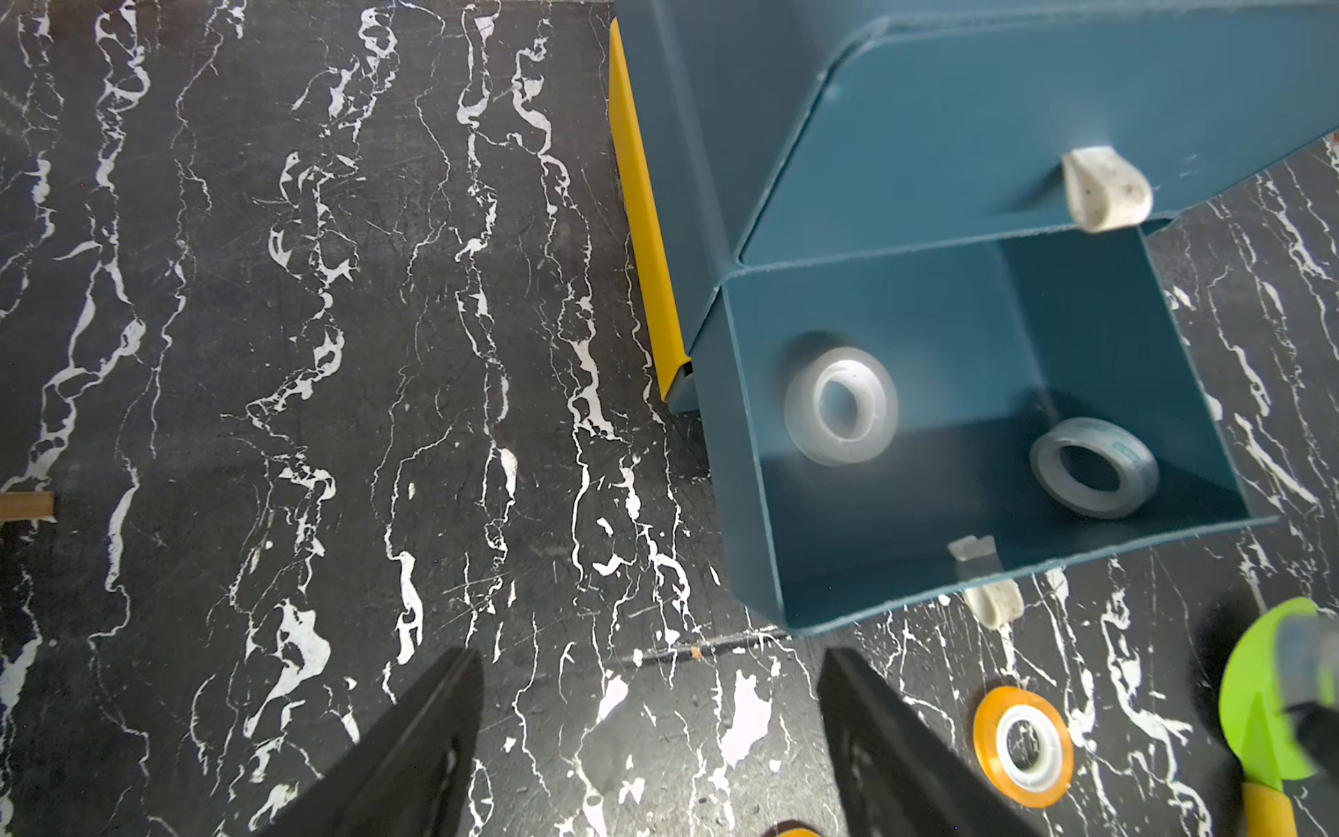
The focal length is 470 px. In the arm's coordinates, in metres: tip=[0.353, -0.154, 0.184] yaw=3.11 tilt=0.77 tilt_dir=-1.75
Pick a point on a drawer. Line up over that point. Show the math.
Drawer: at (745, 448)
Spot straight below the gripper: (611, 599)
Error right in the picture ~ 0.036 m
Error up in the picture ~ 0.054 m
Picture right, in the arm's axes = (cos(yaw), sin(yaw)) = (cos(3.11), sin(3.11)) = (-1.000, 0.032)
Picture up, in the arm's axes = (-sin(yaw), cos(yaw)) = (-0.032, -1.000)
Move = error right * picture right + error up * picture up = 0.036 * (-1.000, 0.032) + 0.054 * (-0.032, -1.000) = (-0.038, -0.053) m
Goal = tip + move = (0.353, -0.154) + (-0.038, -0.053) = (0.315, -0.207) m
Length of the move = sqrt((-0.038)**2 + (-0.053)**2) = 0.065 m
Lined up before moving (within 0.02 m)? 0.065 >= 0.02, so no
